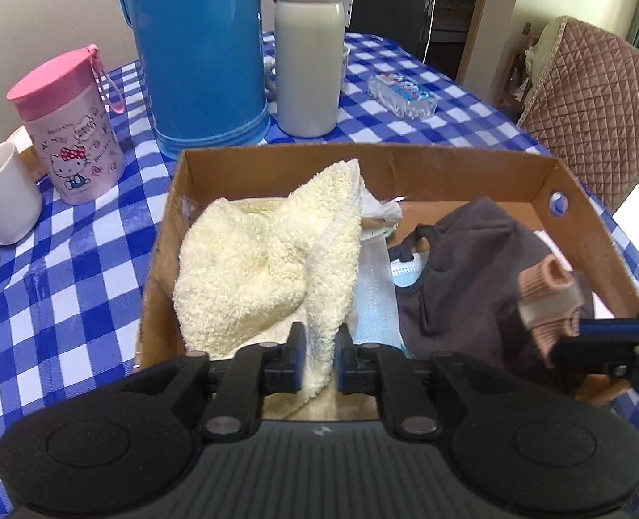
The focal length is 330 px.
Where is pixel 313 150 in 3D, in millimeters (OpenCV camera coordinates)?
(-5, -78, 231)

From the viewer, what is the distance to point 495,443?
50mm

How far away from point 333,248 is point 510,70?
2112 millimetres

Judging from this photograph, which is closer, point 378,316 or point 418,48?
point 378,316

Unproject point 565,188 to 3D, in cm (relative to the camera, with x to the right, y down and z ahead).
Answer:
(23.3, -6.5, 24.7)

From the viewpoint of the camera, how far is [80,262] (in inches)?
9.09

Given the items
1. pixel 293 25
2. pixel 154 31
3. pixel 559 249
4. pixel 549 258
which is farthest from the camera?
pixel 559 249

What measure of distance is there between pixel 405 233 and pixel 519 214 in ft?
0.446

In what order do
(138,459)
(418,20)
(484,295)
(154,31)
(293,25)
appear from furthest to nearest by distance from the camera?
(418,20) → (293,25) → (154,31) → (484,295) → (138,459)

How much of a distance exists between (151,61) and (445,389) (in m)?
0.315

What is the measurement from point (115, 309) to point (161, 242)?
0.300 ft

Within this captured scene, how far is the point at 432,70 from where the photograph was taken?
1.598 feet

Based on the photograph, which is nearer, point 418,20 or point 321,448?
point 321,448

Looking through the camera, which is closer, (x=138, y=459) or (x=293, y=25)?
(x=138, y=459)

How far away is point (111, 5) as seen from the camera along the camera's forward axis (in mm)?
567

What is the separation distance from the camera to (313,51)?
0.261 metres

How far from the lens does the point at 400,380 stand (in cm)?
8.1

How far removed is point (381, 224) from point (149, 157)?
0.251 meters

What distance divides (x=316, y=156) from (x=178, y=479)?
8.80 inches

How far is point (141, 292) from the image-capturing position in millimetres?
225

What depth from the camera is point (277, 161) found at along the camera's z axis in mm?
236

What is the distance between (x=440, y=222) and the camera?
218mm

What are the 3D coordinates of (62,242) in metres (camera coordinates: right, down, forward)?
(-0.241, -0.013, 0.245)
